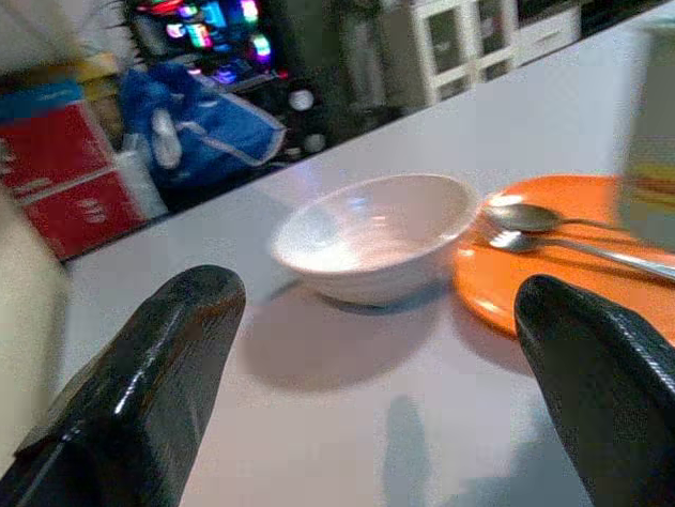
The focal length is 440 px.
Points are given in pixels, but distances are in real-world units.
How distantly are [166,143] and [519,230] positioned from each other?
2.043ft

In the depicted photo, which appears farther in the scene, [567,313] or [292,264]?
[292,264]

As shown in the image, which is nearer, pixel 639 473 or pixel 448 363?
pixel 639 473

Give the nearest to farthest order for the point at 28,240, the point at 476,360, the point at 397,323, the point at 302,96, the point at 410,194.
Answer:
the point at 476,360, the point at 397,323, the point at 410,194, the point at 28,240, the point at 302,96

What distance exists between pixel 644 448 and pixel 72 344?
1.548 ft

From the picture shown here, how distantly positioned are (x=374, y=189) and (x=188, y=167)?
50.8cm

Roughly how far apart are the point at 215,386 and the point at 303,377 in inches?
8.36

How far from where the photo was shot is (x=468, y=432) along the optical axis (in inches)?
8.76

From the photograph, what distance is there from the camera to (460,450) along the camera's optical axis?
21.5cm

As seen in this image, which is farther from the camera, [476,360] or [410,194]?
[410,194]

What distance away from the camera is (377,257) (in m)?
0.379

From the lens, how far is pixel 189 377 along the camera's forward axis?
2.88 inches

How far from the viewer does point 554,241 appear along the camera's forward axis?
32.1 centimetres

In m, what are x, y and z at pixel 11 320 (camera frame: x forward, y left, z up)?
(0.440, 0.327, -0.067)

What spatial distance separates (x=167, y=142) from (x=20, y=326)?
0.404 meters

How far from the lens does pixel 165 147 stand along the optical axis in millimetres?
752

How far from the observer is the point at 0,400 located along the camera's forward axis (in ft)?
1.157

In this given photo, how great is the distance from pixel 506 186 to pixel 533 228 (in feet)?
0.352

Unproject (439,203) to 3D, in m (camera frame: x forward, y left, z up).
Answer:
(0.353, -0.083, 0.040)

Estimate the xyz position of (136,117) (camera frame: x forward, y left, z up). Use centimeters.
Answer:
(77.2, 35.5, 24.1)

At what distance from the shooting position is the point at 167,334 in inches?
2.66

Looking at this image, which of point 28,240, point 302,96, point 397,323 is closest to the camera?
point 397,323

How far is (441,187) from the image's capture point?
354 millimetres
